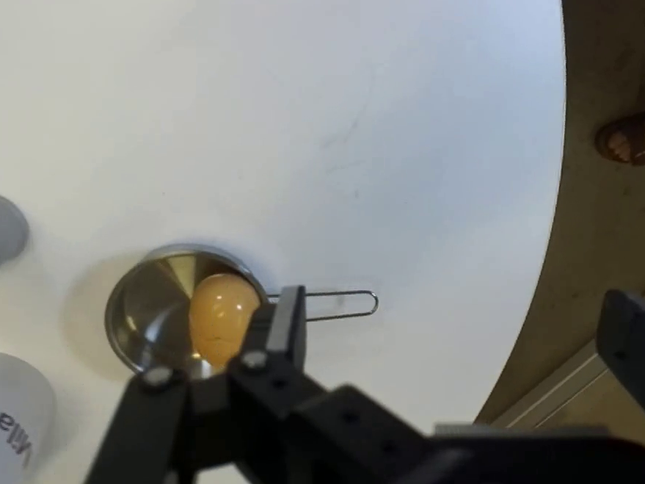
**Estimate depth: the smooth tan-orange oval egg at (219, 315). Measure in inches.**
12.5 inches.

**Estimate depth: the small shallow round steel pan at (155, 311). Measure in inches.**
13.5 inches.

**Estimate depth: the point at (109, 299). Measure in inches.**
12.8 inches.

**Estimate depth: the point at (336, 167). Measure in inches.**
12.8 inches.

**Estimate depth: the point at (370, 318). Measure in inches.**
14.5 inches.

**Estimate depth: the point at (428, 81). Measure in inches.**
12.2 inches.

